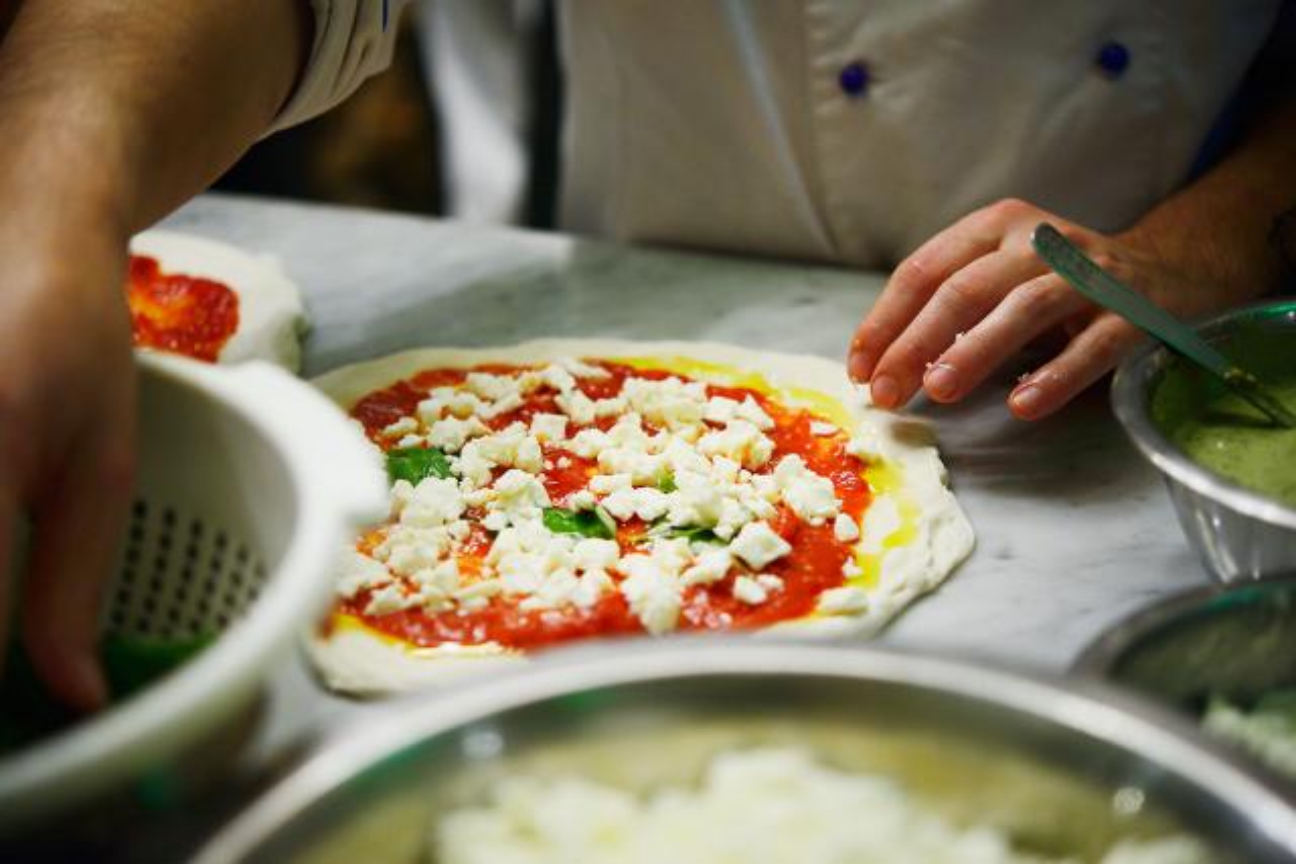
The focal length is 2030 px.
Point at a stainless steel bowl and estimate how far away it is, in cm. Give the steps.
Position in the image: (1197, 488)
Edge pixels: (1199, 328), (1242, 577)
Apparent size = sqrt((1242 - 1199)**2 + (577 - 328)**2) = 253 px
Actual size ~ 9.7 cm
Depth = focal length * actual size / apparent size = 2030 * 9.7 / 253 = 77.8 cm
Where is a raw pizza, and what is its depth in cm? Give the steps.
Position in the image: (626, 504)
Edge pixels: (347, 553), (942, 480)
Apparent size = sqrt((942 - 347)**2 + (553 - 480)**2) = 599 px
Actual size ~ 26.6 cm
Depth = focal length * actual size / apparent size = 2030 * 26.6 / 599 = 90.1 cm
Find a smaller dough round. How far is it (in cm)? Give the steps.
Position in the image: (252, 288)
Edge pixels: (146, 231), (300, 347)
Apparent size = sqrt((300 - 146)**2 + (347 - 231)**2) = 193 px
Actual size ~ 10.5 cm
Depth = focal length * actual size / apparent size = 2030 * 10.5 / 193 = 110.4 cm
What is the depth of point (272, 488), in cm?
71.2
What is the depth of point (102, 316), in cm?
70.9
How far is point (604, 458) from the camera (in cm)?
92.8
